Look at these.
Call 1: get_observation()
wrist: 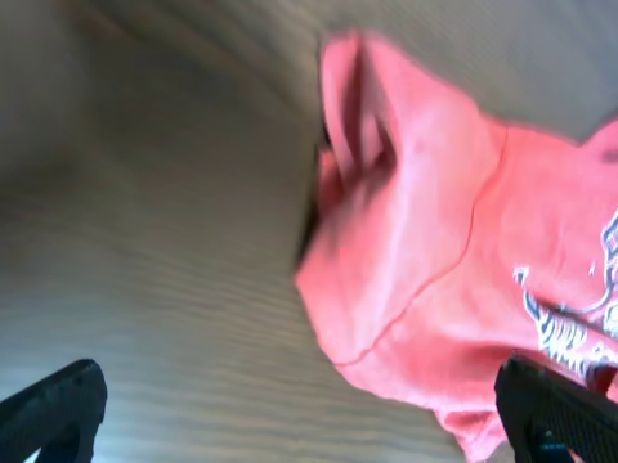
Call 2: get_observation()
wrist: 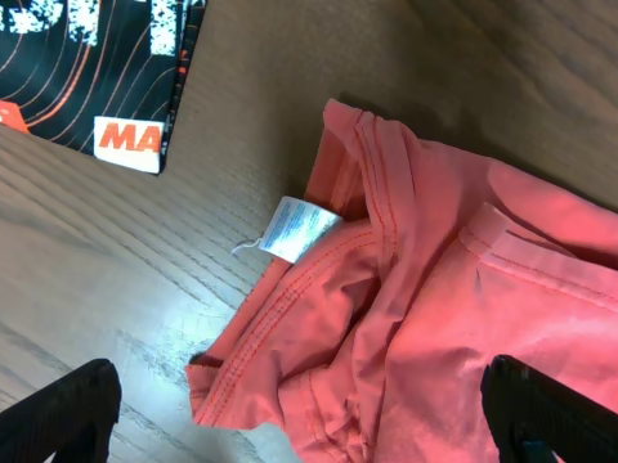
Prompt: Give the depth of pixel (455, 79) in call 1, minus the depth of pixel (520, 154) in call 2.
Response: 2.5 inches

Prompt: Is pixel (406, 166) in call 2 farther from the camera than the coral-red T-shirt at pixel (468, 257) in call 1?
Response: No

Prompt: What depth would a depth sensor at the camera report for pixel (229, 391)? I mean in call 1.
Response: About 7.6 inches

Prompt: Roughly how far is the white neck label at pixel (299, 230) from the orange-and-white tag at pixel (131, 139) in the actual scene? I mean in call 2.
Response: About 3.7 inches

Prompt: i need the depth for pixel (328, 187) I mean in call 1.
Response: About 8.8 inches

